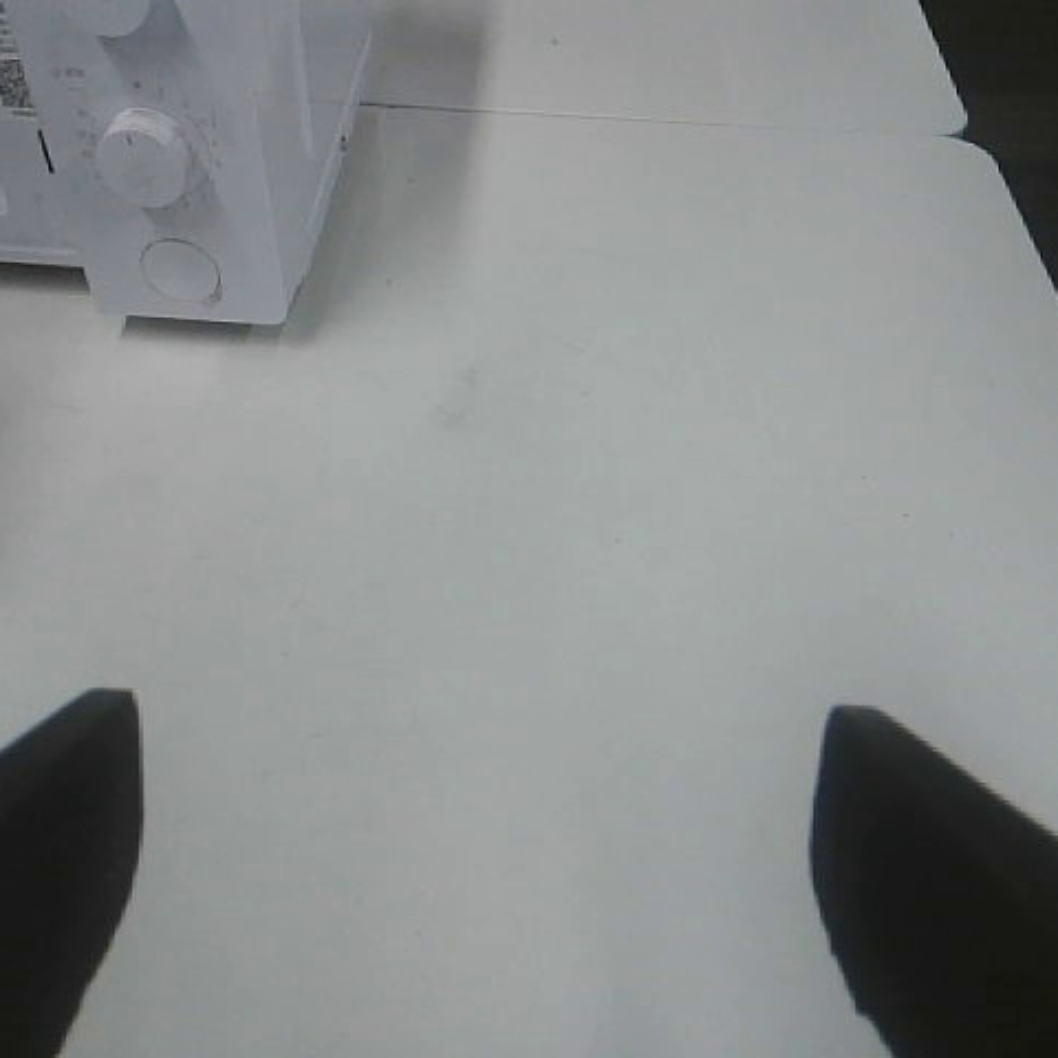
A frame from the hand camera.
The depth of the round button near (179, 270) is 51 cm.
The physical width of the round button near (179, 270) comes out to 3 cm.
